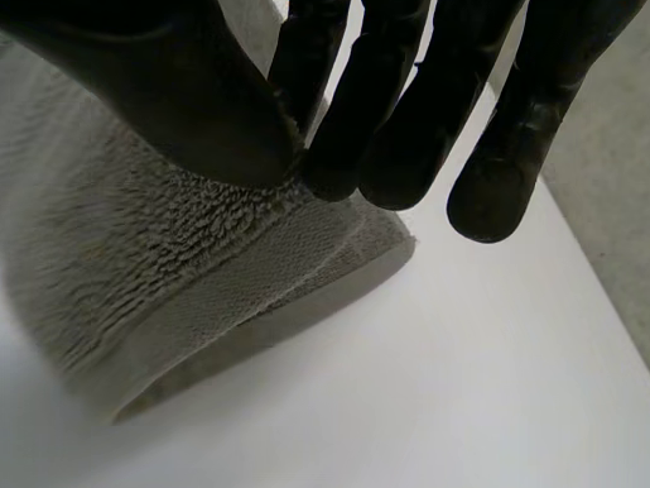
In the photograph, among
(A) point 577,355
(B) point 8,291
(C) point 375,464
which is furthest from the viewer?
(A) point 577,355

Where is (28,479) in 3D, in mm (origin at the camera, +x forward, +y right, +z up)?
(178, -106, -84)

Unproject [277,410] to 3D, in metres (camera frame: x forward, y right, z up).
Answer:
(0.253, -0.024, -0.084)

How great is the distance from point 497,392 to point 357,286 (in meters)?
0.147

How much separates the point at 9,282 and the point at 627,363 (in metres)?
0.611

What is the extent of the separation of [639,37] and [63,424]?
63.8cm

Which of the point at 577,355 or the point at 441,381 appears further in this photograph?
the point at 577,355

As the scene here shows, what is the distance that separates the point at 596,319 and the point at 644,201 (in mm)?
148

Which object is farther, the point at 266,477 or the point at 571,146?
the point at 571,146

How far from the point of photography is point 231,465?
0.742 feet

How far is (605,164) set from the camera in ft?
1.923

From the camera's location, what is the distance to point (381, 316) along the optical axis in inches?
13.07

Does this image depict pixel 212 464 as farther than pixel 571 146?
No

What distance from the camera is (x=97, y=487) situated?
0.190 meters

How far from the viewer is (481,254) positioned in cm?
45.3

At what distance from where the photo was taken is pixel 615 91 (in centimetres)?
56.4

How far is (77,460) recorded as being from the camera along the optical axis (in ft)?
0.621

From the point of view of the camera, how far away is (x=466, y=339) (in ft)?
1.248

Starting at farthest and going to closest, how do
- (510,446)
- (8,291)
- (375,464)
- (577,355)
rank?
1. (577,355)
2. (510,446)
3. (375,464)
4. (8,291)

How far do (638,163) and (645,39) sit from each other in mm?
135

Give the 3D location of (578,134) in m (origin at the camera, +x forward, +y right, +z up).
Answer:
(0.600, 0.310, 0.133)

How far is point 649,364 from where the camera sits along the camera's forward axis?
0.597 m

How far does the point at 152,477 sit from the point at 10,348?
2.98 inches
